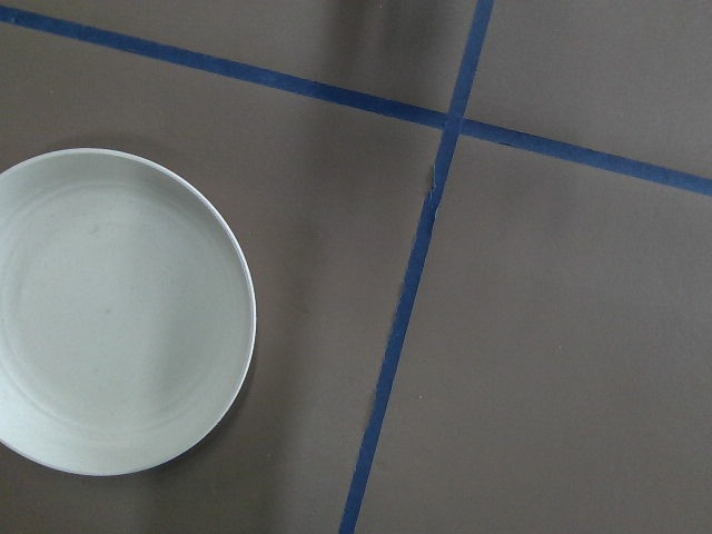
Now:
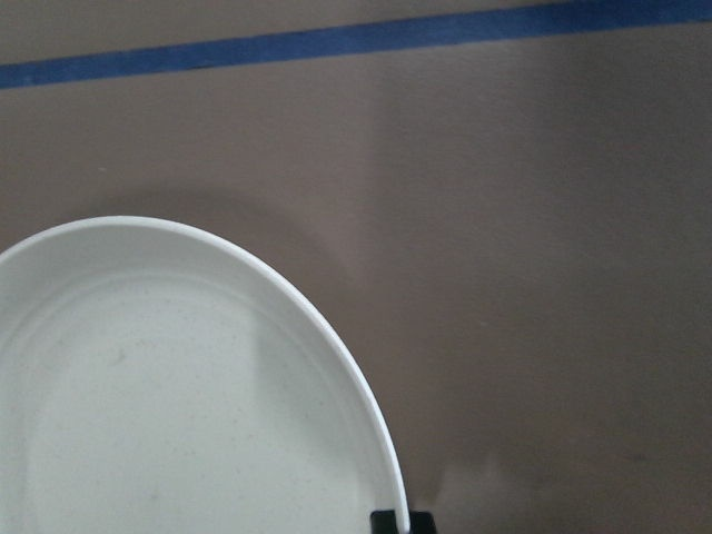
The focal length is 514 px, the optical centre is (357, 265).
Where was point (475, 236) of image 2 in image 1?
[257, 188]
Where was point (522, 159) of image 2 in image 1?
[288, 156]
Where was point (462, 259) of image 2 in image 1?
[247, 198]
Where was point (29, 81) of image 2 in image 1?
[13, 21]
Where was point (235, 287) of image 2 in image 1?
[121, 182]
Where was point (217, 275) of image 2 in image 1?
[112, 173]
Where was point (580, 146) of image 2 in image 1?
[315, 158]
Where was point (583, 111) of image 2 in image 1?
[321, 142]
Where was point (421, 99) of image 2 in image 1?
[246, 110]
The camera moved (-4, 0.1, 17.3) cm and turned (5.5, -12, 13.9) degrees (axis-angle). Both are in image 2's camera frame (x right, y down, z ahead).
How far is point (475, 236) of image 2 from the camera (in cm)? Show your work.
Same point in image 1: (257, 188)
Lens distortion: small
With the camera's turn undone = (257, 188) rotated by (-5.5, 12, -13.9) degrees = (356, 251)
Parallax in x = 356 - 475 = -119 px
Pixels from centre = 356 - 357 = -1 px
Depth = (focal length * move right - pixels from centre * move ahead) / parallax = (514 * (-4) - (-1) * 17.3) / (-119) = (-2056 - (-17.3)) / (-119) = -2038.7 / (-119) = 17.1 cm
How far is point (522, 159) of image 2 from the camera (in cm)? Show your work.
Same point in image 1: (288, 156)
Lens distortion: small
With the camera's turn undone = (288, 156) rotated by (-5.5, 12, -13.9) degrees = (378, 214)
Parallax in x = 378 - 522 = -144 px
Pixels from centre = 378 - 357 = 21 px
Depth = (focal length * move right - pixels from centre * move ahead) / parallax = (514 * (-4) - 21 * 17.3) / (-144) = (-2056 - 363.3) / (-144) = -2419.3 / (-144) = 16.8 cm
